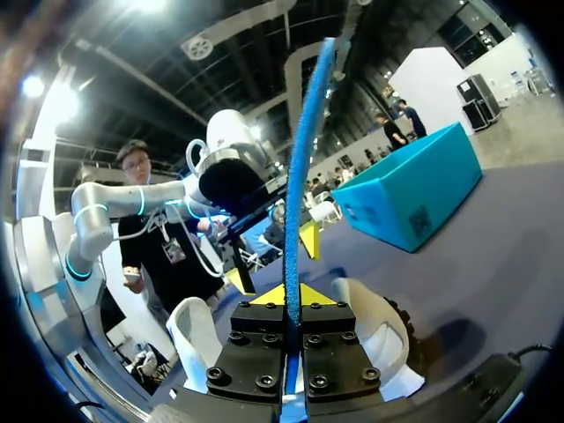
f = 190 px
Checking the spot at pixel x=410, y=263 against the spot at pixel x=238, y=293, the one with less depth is the spot at pixel x=410, y=263.
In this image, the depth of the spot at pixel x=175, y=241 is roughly 0.787 metres.
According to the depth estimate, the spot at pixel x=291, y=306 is 0.083 metres from the camera.
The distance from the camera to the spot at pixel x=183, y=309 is 0.110 metres.
